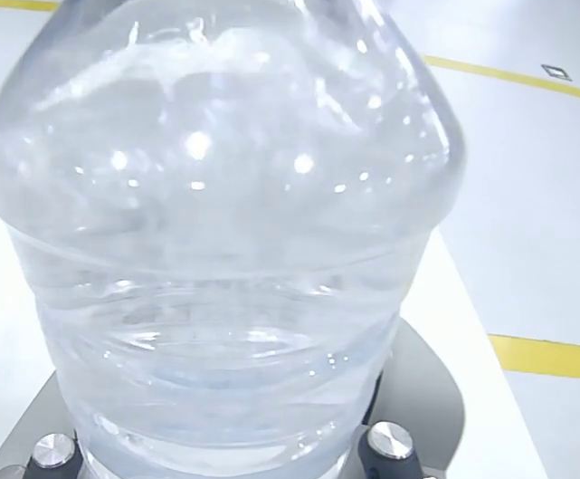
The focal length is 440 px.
From this vantage point, how far off is the spot at (506, 100)?
(A) 9.6 ft
(B) 6.5 ft
Answer: (B)
Tell me how much more distant the spot at (558, 184) is than the spot at (33, 336).
(A) 7.4 ft
(B) 4.7 ft
(C) 11.7 ft
Answer: (B)
When you look at this photo, can you tell me which of the two, the spot at (472, 275) or the spot at (512, 191), is positioned farther away from the camera that took it?
(A) the spot at (512, 191)
(B) the spot at (472, 275)
Answer: (A)
Which is at a greater distance from the camera, the spot at (575, 152) or the spot at (566, 291)?
(A) the spot at (575, 152)
(B) the spot at (566, 291)
Answer: (A)
how far the spot at (558, 184) from the spot at (472, 275)
(A) 3.1 ft
(B) 2.1 ft
Answer: (B)
how far away is the spot at (575, 152) from the spot at (566, 291)
(A) 1.5 ft
(B) 2.4 ft
(C) 0.9 ft
(D) 0.6 ft
Answer: (B)
